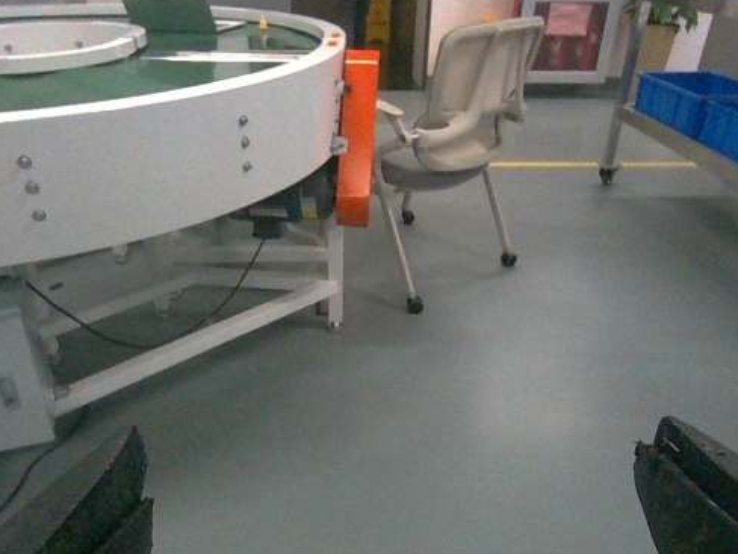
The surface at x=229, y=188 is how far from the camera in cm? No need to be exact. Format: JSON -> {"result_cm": 116}
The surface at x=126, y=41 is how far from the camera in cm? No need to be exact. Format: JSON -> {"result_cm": 154}
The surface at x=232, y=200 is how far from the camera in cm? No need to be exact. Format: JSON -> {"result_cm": 117}
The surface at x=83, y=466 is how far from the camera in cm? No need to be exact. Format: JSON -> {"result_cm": 8}
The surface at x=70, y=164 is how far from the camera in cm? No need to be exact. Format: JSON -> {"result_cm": 95}
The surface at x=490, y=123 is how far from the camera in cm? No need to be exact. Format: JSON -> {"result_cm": 196}
